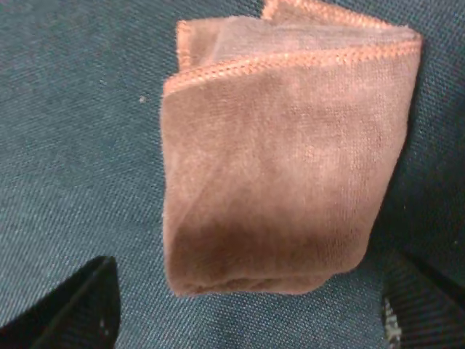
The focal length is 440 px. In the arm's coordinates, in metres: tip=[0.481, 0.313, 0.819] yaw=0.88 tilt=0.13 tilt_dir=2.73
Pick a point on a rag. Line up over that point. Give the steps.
Rag: pixel (284, 160)
Going straight down, the gripper lands at: (249, 236)
Offset right in the image ≈ 0.012 m
Offset up in the image ≈ 0.026 m
Image right, in the arm's axes = (cos(yaw), sin(yaw)) = (cos(0.88), sin(0.88)) = (0.637, 0.771)
Image up, in the arm's axes = (-sin(yaw), cos(yaw)) = (-0.771, 0.637)
Move = offset right × image right + offset up × image up = 0.012 × (0.637, 0.771) + 0.026 × (-0.771, 0.637) = (-0.012, 0.026) m
Goal = tip + move = (0.481, 0.313) + (-0.012, 0.026) = (0.469, 0.339) m
Length of the move = √((-0.012)² + 0.026²) = 0.029 m
Lined up already (within 0.02 m)? 0.029 ≥ 0.02, so no
